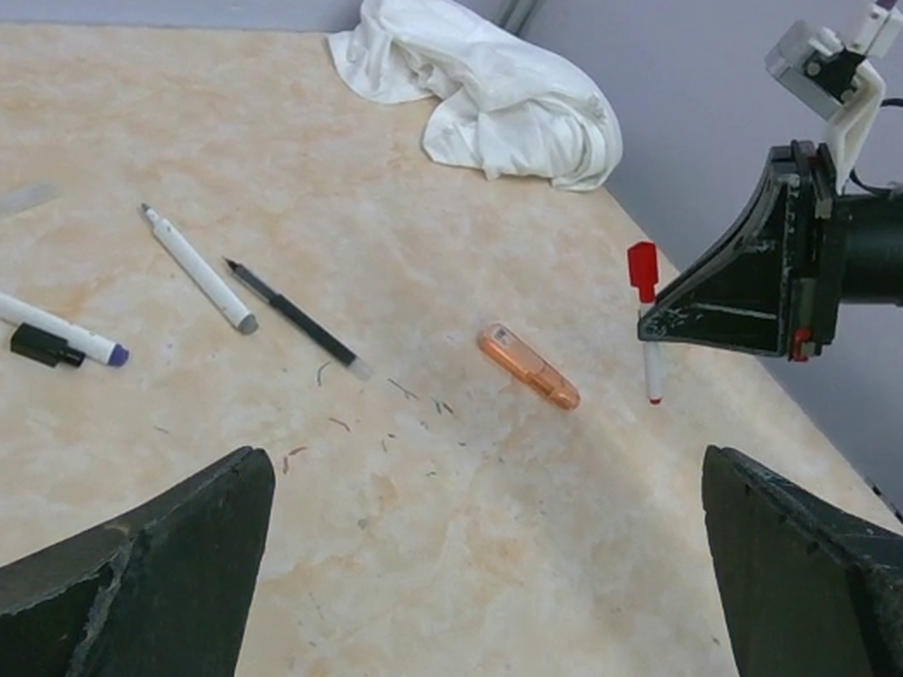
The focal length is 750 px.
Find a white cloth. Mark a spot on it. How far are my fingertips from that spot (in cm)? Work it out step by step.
Where the fingertips would meet: at (486, 467), depth: about 14.9 cm
White cloth: at (521, 121), depth: about 69.6 cm
Forward = object depth - fingertip depth = 69.6 - 14.9 = 54.7 cm
Right of the fingertips: about 3.3 cm
Down from the fingertips: about -25.2 cm
Straight-line distance = sqrt(forward^2 + right^2 + down^2) = sqrt(54.7^2 + 3.3^2 + (-25.2)^2) = 60.3 cm
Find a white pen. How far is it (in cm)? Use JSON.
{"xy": [166, 233], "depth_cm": 46.5}
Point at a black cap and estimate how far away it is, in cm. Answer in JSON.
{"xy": [40, 345], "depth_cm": 38.1}
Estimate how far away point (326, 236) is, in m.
0.539
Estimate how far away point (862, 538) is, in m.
0.096
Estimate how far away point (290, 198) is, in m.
0.546
